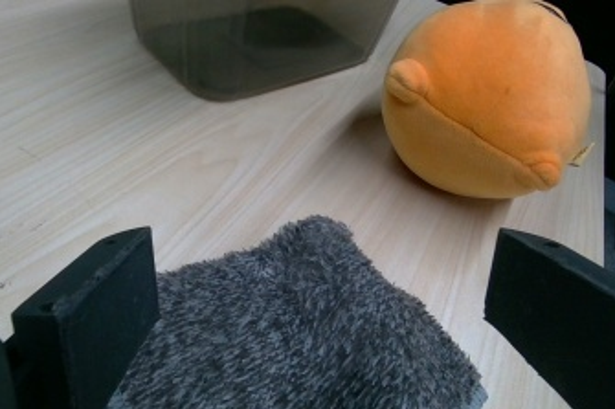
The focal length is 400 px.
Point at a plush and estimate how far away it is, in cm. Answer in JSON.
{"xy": [485, 98], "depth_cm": 20.7}
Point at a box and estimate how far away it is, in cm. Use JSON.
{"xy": [256, 43], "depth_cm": 27.2}
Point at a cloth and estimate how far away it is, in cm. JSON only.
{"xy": [301, 349], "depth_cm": 14.8}
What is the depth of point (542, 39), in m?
0.208
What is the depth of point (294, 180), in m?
0.256
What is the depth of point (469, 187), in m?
0.241
